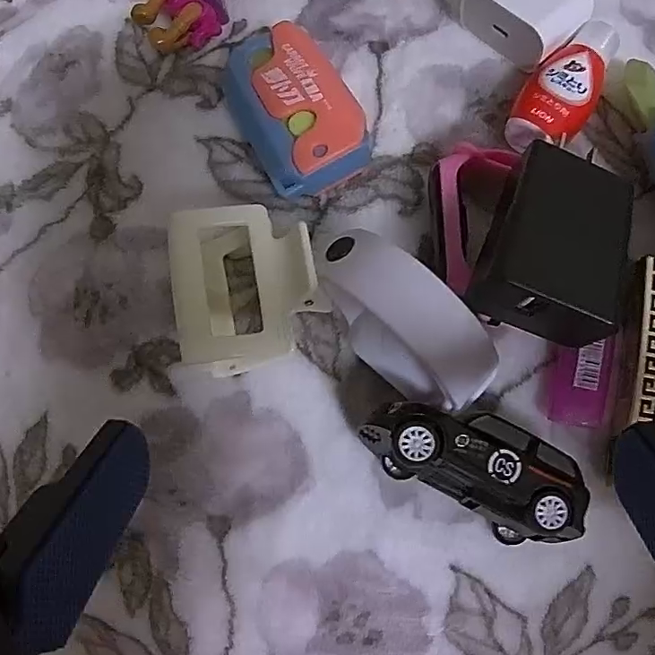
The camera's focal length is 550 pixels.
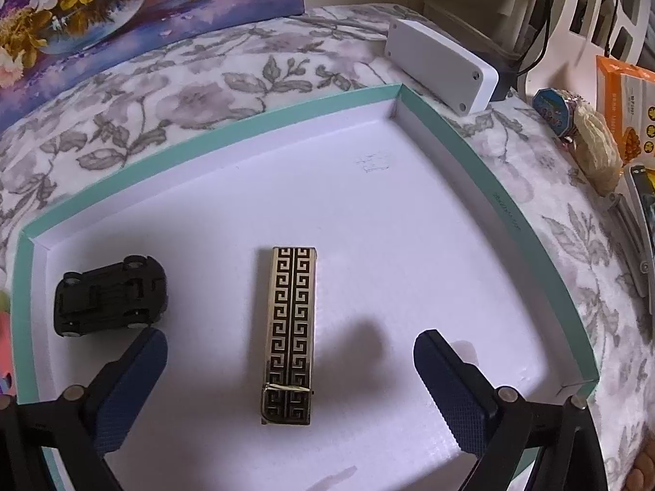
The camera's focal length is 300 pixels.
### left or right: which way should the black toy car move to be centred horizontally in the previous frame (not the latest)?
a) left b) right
a)

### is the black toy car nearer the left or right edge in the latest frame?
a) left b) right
a)

